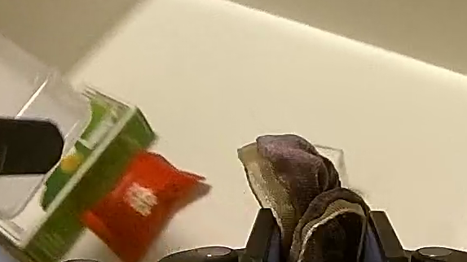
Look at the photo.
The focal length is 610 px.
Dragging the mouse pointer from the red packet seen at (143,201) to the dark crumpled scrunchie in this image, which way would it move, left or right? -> right
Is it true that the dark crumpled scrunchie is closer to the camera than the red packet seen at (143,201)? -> yes
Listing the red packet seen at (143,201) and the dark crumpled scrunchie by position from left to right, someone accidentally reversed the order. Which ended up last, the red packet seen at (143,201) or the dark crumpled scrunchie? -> the red packet
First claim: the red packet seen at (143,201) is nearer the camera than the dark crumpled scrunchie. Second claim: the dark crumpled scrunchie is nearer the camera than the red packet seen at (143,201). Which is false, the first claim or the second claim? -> the first claim
